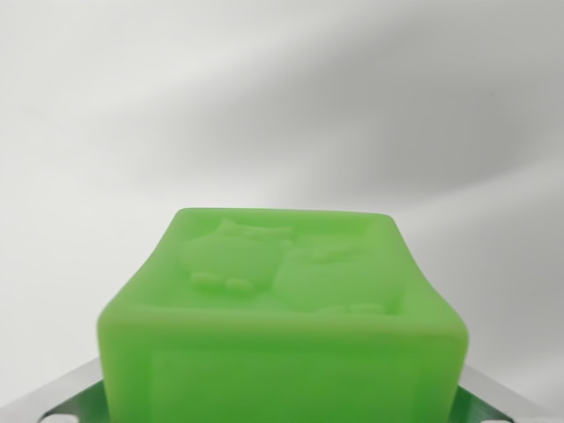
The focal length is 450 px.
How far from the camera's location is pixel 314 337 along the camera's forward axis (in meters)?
0.072

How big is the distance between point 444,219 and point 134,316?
7.72 inches

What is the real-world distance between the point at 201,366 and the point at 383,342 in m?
0.030

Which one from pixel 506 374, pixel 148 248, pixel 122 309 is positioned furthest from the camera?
pixel 506 374

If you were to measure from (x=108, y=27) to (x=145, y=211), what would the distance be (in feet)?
0.295

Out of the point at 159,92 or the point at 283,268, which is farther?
the point at 159,92

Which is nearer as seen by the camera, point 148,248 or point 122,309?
point 122,309

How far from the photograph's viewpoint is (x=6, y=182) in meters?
0.231

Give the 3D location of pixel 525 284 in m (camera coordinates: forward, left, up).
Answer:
(0.246, -0.130, -0.039)

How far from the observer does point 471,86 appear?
216 millimetres

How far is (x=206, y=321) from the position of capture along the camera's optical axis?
71mm

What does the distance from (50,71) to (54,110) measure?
0.018 meters

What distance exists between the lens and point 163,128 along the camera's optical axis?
0.729ft

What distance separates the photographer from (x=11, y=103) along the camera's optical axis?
21.9 cm

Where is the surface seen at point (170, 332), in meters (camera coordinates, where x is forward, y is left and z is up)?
(0.071, 0.019, -0.019)

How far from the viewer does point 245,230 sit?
0.097m

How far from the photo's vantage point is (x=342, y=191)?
0.231 meters

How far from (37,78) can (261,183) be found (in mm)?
118

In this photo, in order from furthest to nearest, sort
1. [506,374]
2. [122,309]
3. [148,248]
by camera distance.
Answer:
[506,374] → [148,248] → [122,309]

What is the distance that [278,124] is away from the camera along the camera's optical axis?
221 millimetres

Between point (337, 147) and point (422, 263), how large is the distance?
0.080m

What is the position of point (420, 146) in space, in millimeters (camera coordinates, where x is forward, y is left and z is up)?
(224, -66, 33)

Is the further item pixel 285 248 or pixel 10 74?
pixel 10 74
